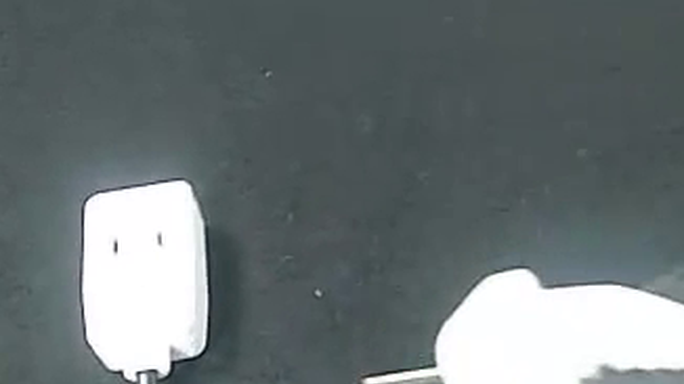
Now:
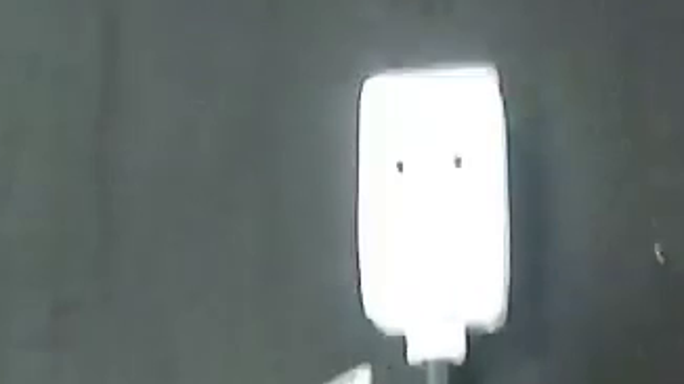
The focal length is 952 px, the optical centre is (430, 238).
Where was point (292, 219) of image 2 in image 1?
[40, 308]
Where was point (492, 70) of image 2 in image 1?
[187, 182]
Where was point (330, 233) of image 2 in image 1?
[70, 314]
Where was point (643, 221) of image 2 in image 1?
[300, 272]
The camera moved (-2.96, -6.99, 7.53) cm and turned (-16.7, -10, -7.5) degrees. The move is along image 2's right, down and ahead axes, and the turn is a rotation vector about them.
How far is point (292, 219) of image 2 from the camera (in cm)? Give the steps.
In image 1: (40, 308)
Lens distortion: small
Corrected for the turn = (40, 308) rotated by (16.7, 10, 7.5) degrees = (228, -9)
Parallax in y = -9 - 219 = -228 px
Pixels from centre = -9 - 238 = -247 px
Depth = (focal length * move down - pixels from centre * move ahead) / parallax = (952 * (-6.99) - (-247) * 7.53) / (-228) = (-6654.48 - (-1859.91)) / (-228) = -4794.57 / (-228) = 21.0 cm
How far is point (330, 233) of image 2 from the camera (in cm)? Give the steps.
In image 1: (70, 314)
Lens distortion: small
Corrected for the turn = (70, 314) rotated by (16.7, 10, 7.5) degrees = (255, 0)
Parallax in y = 0 - 233 = -233 px
Pixels from centre = 0 - 238 = -238 px
Depth = (focal length * move down - pixels from centre * move ahead) / parallax = (952 * (-6.99) - (-238) * 7.53) / (-233) = (-6654.48 - (-1792.14)) / (-233) = -4862.34 / (-233) = 20.9 cm
